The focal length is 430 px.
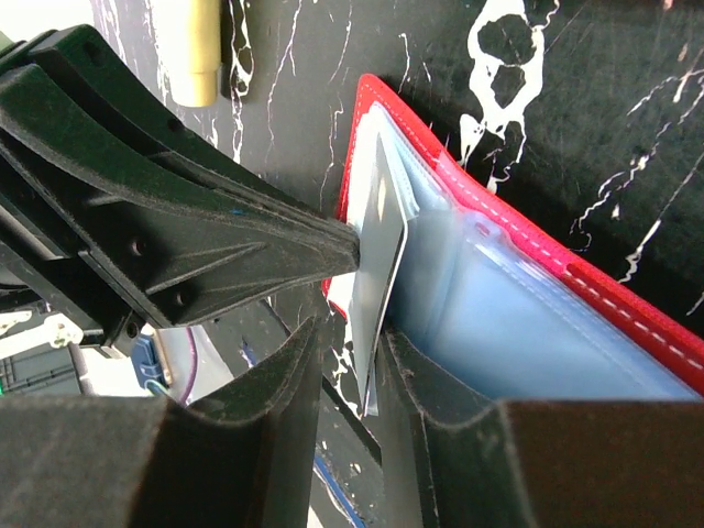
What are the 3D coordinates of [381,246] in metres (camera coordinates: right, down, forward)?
(0.009, -0.007, 0.141)

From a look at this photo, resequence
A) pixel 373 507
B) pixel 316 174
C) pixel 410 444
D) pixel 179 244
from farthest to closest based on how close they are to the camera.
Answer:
pixel 373 507 → pixel 316 174 → pixel 179 244 → pixel 410 444

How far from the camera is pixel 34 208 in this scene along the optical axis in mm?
126

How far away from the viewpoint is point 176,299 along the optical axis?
17.2cm

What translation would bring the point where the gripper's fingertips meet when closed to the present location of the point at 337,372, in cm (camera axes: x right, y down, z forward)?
(-0.7, 3.5, 8.0)

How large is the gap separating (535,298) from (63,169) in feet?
0.435

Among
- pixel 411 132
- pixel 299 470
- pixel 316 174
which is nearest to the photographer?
pixel 299 470

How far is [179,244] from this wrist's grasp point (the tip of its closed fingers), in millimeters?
70

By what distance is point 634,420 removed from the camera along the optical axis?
0.106 feet

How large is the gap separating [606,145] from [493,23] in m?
0.043

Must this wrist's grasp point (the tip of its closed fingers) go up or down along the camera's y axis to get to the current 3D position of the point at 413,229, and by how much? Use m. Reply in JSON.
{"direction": "up", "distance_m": 0.031}

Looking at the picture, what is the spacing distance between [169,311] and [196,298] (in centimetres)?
1.2

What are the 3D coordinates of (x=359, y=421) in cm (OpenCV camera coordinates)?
(0.4, 8.3, 23.3)

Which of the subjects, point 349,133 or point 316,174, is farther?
point 316,174

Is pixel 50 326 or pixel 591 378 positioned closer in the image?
pixel 591 378

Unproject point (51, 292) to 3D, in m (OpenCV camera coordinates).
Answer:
(-0.102, 0.008, 0.144)

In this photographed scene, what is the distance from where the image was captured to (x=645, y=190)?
3.62 inches

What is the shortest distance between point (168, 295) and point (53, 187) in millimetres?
57

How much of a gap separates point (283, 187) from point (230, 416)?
171 millimetres

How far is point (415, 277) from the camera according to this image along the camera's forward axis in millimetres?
135

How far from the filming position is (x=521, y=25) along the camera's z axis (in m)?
0.104

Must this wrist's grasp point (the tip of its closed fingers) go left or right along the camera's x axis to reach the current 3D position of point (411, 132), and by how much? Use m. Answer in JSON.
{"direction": "right", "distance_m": 0.020}

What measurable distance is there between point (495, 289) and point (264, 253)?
3.44 inches

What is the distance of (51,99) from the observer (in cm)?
12.0

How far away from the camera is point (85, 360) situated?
2.542 m

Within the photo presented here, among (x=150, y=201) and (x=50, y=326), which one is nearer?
(x=150, y=201)

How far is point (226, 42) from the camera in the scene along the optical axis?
0.765ft
